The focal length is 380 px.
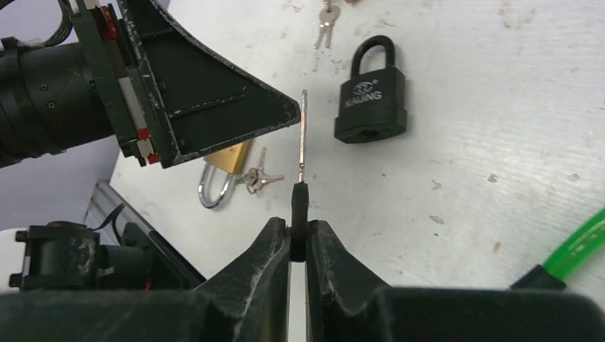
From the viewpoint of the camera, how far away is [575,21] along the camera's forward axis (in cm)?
22.6

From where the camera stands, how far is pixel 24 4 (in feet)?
1.904

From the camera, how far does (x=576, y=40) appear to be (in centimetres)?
22.4

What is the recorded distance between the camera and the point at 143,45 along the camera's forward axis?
18.8cm

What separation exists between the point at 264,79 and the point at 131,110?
0.797ft

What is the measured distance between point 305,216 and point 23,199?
2.311ft

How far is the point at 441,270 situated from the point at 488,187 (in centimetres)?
6.2

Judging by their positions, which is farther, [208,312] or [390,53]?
[390,53]

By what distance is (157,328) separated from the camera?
0.105ft

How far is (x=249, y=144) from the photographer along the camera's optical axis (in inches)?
16.60

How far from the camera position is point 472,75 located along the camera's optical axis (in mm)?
264

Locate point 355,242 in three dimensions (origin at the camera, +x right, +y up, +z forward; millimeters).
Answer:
(42, -57, 299)

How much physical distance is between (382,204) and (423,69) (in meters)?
0.109

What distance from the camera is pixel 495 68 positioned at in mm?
253

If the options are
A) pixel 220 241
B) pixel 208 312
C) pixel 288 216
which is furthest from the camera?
pixel 220 241

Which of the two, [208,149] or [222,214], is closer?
[208,149]

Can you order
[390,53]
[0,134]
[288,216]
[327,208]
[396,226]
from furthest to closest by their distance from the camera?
[288,216] → [327,208] → [390,53] → [396,226] → [0,134]

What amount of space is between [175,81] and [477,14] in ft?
0.707

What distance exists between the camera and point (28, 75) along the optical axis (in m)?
0.199

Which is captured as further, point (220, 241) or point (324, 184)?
point (220, 241)

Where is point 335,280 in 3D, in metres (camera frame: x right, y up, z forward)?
(0.007, -0.024, 0.083)

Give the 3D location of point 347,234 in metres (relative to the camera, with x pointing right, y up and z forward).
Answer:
(0.036, -0.052, 0.307)

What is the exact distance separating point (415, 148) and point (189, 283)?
12.10 inches
